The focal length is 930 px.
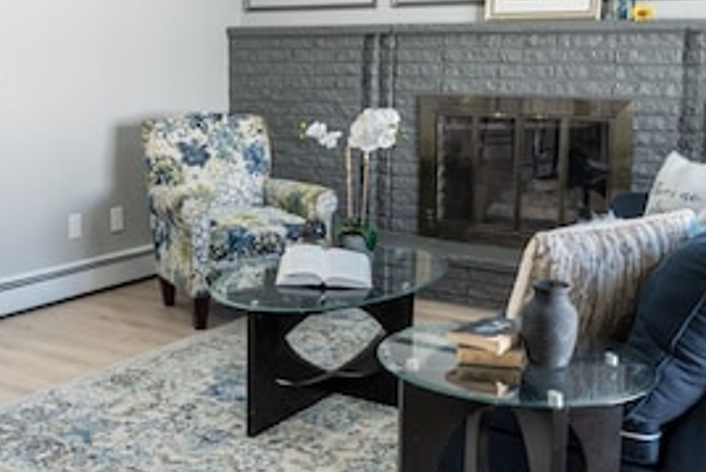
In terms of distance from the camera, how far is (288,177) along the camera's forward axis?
5420 mm

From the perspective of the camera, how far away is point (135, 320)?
14.0 ft

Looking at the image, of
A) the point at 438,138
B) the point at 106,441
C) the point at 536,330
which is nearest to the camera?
the point at 536,330

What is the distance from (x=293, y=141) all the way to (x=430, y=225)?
37.6 inches

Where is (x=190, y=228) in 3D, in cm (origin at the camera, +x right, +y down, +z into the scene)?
(-71, -4, 402)

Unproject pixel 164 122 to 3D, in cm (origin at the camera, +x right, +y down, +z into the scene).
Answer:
(-92, -55, 443)

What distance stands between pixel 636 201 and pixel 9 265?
2813 mm

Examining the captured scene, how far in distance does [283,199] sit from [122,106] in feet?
3.32

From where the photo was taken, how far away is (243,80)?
546cm

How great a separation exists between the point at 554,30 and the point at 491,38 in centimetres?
33

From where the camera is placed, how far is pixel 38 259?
438cm

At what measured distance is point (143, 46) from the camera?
190 inches

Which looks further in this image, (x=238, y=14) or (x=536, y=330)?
(x=238, y=14)

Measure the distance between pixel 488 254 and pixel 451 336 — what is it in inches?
105

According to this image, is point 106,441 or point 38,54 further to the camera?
point 38,54

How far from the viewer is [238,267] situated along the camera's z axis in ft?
11.1

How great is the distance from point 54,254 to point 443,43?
226 centimetres

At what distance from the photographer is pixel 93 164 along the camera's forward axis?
15.2ft

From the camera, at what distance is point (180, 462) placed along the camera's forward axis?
9.16 feet

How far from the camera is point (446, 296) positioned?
4.73 m

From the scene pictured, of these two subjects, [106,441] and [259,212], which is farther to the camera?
[259,212]

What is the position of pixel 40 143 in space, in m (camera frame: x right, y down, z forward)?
(-1.50, -0.44, 4.31)

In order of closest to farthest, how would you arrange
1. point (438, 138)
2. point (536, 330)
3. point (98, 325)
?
1. point (536, 330)
2. point (98, 325)
3. point (438, 138)
